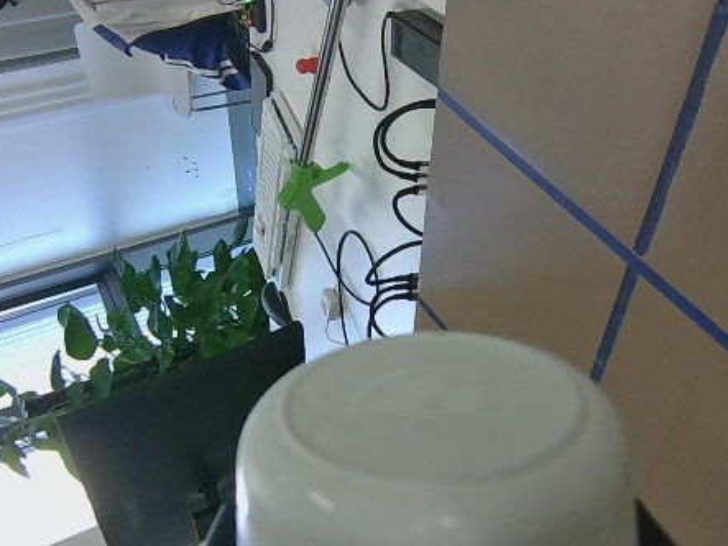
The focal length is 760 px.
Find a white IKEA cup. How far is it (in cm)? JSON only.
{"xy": [437, 495], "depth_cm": 10.1}
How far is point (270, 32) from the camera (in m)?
1.158
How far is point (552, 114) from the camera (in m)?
0.518
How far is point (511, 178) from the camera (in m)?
0.581
